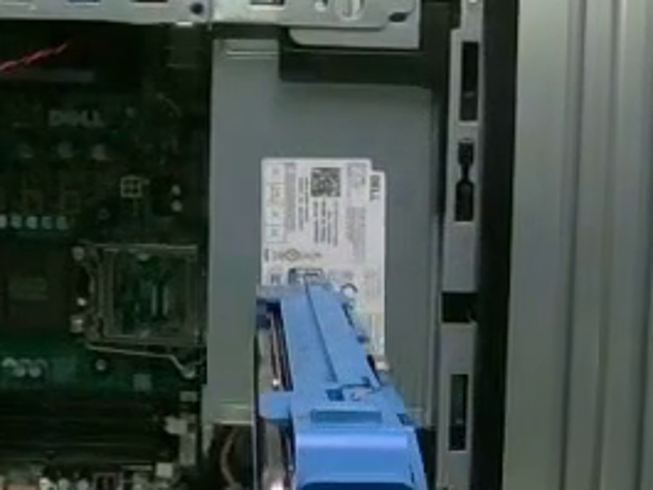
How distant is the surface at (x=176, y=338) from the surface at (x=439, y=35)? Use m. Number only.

0.219

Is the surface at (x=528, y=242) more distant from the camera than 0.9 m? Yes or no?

No

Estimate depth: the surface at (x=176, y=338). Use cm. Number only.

47.4

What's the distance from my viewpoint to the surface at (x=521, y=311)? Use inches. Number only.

19.9

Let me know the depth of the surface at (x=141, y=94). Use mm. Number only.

463

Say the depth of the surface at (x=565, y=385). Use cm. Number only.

51.1

